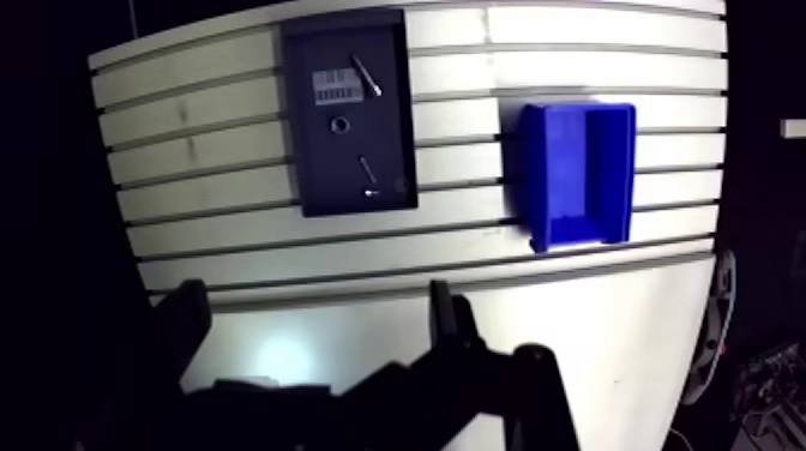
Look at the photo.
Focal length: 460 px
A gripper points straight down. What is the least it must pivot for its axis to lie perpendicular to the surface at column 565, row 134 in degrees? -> 1
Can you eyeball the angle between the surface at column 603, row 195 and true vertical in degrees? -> 10
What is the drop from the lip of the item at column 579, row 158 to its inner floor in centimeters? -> 7.0
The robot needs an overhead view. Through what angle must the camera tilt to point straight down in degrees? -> 19
